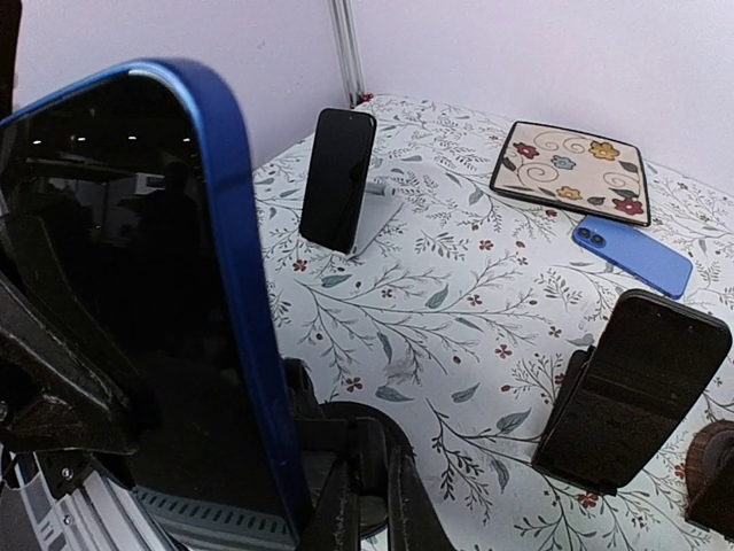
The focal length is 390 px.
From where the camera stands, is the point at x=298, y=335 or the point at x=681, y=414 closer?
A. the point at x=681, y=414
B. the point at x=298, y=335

A

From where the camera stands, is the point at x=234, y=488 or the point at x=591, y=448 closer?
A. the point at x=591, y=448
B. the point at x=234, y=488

B

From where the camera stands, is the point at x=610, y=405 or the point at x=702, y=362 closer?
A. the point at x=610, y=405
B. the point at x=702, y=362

B

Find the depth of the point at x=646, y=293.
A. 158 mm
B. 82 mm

A

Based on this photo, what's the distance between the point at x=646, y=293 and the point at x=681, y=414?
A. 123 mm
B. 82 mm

B

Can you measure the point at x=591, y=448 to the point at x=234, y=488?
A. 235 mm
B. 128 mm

A

